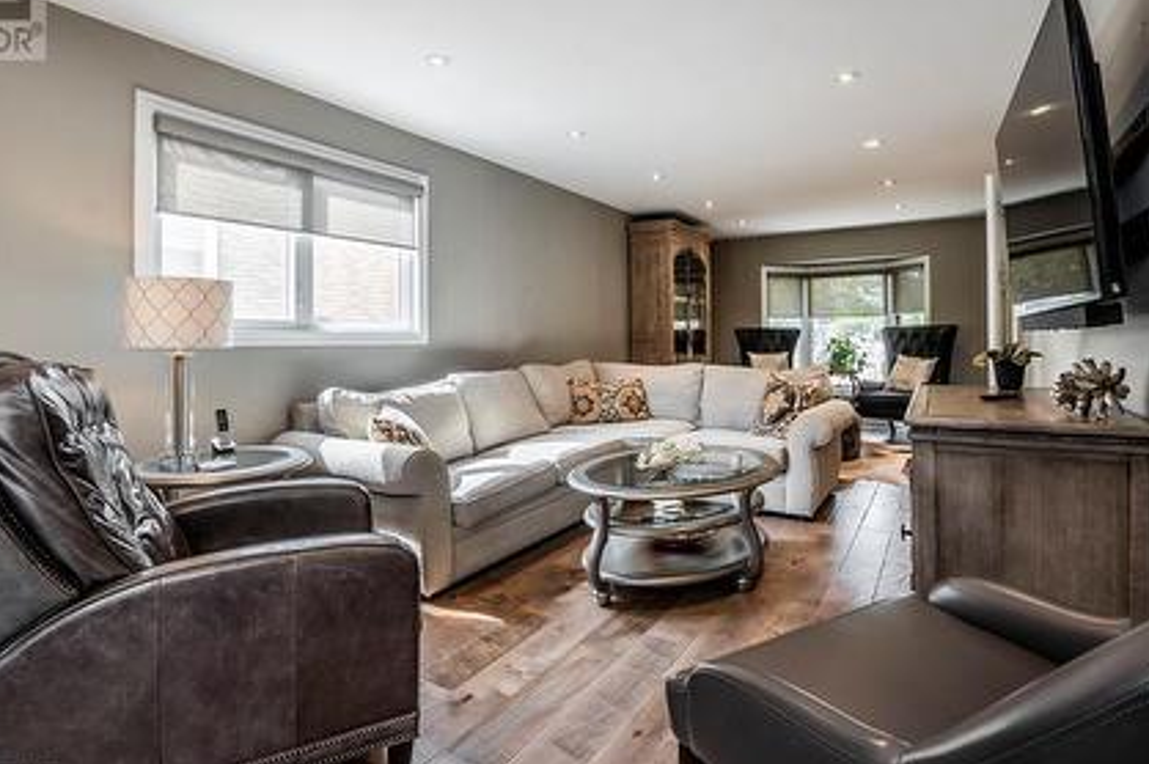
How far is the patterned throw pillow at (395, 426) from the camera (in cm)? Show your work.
Opposite edges: (367, 432), (430, 440)
True size: about 28.7 cm
Apparent size = sqrt((430 - 367)^2 + (440 - 432)^2) = 64 px
Focal length: about 660 px
Depth = focal length * true size / apparent size = 660 * 28.7 / 64 = 296.0 cm
